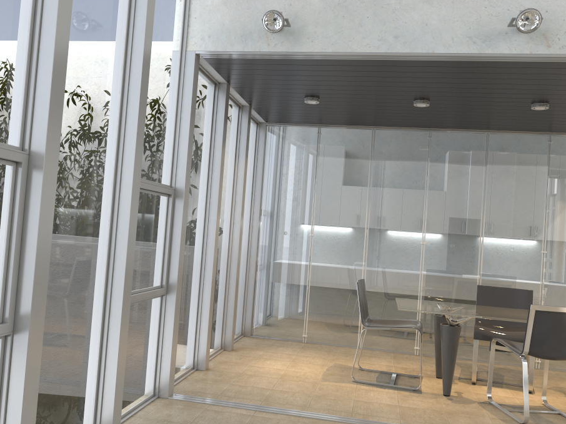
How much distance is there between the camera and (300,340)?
22.3 ft

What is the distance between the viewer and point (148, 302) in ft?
13.2

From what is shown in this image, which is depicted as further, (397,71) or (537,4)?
(397,71)

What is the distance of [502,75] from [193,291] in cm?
318

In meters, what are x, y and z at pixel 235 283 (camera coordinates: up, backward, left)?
(-0.79, -6.05, 0.52)

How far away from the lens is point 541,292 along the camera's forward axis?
6363mm

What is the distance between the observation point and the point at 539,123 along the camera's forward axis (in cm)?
598

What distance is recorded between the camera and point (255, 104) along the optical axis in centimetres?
601

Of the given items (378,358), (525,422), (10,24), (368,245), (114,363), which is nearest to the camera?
(10,24)

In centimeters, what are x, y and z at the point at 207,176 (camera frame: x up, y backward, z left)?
(33, -518, 71)

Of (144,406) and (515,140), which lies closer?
(144,406)

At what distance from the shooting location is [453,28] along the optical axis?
3.99m

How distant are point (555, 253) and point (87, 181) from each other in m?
5.36

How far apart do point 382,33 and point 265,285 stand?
148 inches

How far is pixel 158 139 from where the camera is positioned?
402cm

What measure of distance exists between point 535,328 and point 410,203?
260cm

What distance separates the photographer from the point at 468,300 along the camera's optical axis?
21.4 feet

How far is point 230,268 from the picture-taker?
239 inches

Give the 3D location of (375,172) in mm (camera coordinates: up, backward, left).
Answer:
(481, -6795, -1133)

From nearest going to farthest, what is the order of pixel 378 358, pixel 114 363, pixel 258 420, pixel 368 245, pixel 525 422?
pixel 114 363 → pixel 258 420 → pixel 525 422 → pixel 378 358 → pixel 368 245

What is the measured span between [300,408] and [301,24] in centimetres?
293

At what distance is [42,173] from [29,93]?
0.37 meters
